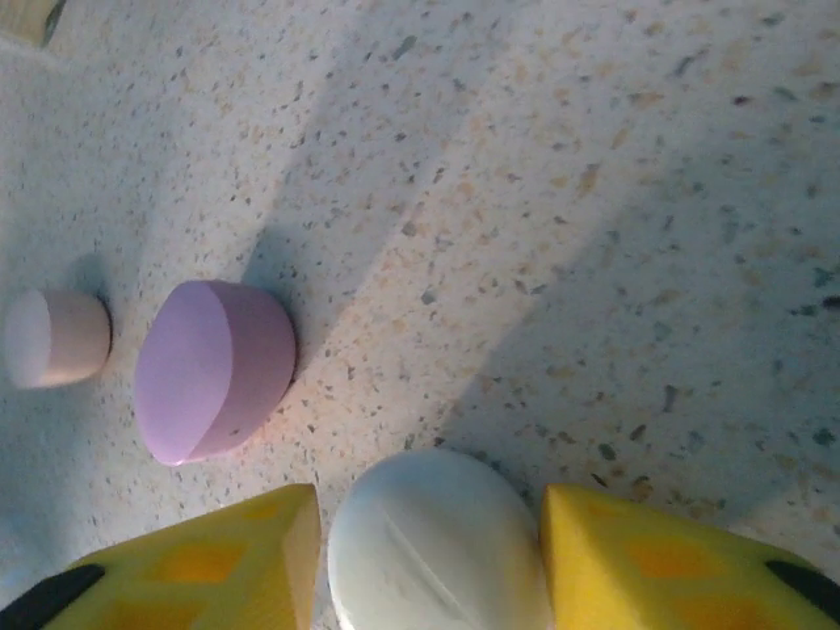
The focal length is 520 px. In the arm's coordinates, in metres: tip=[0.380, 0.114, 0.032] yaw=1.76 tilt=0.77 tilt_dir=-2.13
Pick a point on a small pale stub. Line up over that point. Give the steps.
Small pale stub: pixel (54, 339)
Where the gripper would land: (429, 511)
Gap right in the image ≈ -0.181 m
Gap up in the image ≈ 0.033 m
Image right, in the arm's axes = (cos(yaw), sin(yaw)) = (cos(1.76), sin(1.76)) = (-0.188, 0.982)
Image up, in the arm's axes = (-sin(yaw), cos(yaw)) = (-0.982, -0.188)
Move = gap right × image right + gap up × image up = -0.181 × (-0.188, 0.982) + 0.033 × (-0.982, -0.188) = (0.002, -0.184) m
New position = tip + move = (0.380, 0.114) + (0.002, -0.184) = (0.382, -0.070) m
Distance to move = √(0.002² + (-0.184)²) = 0.184 m
Already lined up (within 0.02 m)? 0.184 ≥ 0.02, so no
